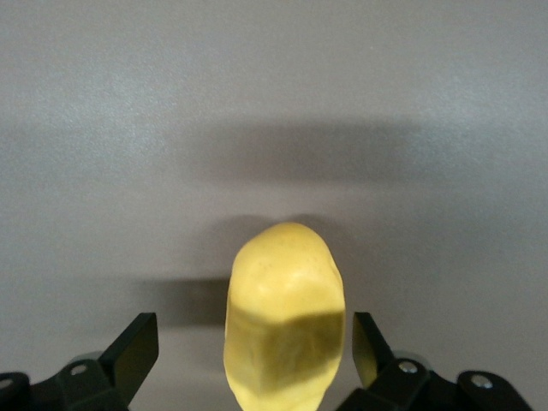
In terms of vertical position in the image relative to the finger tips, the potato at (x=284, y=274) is further up.
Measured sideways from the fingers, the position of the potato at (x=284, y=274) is 1.3 cm to the right.
